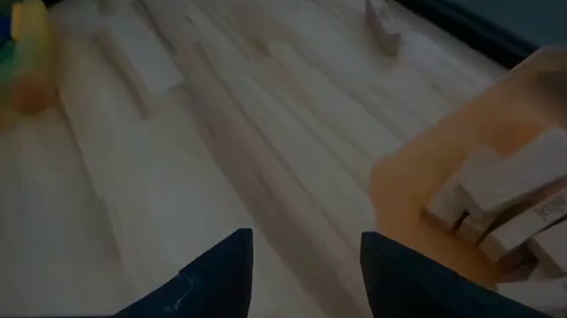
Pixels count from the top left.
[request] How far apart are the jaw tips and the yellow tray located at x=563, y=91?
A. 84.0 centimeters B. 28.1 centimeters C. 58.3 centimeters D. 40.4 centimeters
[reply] B
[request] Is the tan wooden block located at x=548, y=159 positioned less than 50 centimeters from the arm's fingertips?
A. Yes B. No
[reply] A
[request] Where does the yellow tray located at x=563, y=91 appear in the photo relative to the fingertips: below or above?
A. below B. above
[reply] B
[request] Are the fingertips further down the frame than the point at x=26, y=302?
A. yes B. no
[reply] B
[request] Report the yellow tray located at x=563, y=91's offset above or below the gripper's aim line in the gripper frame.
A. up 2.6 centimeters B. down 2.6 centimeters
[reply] A
